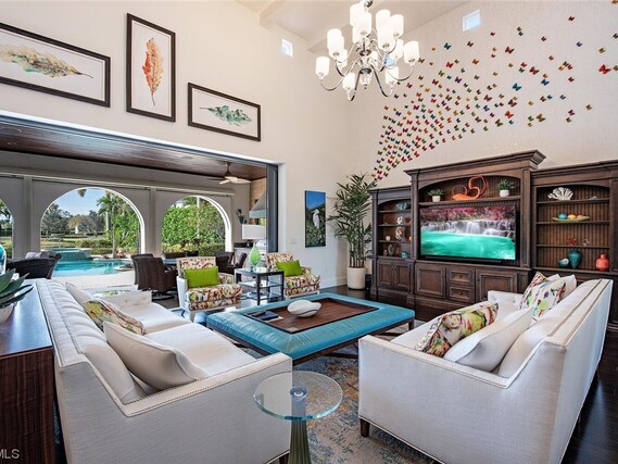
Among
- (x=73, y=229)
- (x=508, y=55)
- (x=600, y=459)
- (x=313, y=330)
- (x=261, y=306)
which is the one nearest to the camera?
(x=600, y=459)

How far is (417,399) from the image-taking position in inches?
65.5

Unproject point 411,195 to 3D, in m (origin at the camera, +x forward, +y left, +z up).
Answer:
(5.76, -1.84, 0.67)

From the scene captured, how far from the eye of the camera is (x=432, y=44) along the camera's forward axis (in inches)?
238

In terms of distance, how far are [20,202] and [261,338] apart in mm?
7671

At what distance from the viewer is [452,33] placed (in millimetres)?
5787

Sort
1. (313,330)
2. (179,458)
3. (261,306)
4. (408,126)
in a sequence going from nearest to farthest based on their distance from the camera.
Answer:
1. (179,458)
2. (313,330)
3. (261,306)
4. (408,126)

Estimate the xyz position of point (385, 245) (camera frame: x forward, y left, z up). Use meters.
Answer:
(6.57, -1.56, -0.27)

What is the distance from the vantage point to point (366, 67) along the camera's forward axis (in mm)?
3560

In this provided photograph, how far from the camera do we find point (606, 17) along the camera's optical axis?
14.4ft

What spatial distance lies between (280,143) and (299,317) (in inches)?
160

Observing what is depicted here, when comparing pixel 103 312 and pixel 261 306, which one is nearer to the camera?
pixel 103 312

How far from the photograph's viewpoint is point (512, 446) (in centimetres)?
142

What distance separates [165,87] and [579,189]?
6096mm

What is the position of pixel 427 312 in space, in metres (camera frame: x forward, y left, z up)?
(4.91, -1.81, -1.24)

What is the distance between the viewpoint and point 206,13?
5066 millimetres

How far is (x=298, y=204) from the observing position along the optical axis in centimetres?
647

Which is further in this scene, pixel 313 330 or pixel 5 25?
pixel 5 25

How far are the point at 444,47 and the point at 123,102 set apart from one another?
5562mm

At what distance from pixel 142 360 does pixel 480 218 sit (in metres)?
4.99

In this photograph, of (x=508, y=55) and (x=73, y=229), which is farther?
(x=73, y=229)

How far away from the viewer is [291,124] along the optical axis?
6353mm

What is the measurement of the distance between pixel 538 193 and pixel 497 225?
2.32 ft
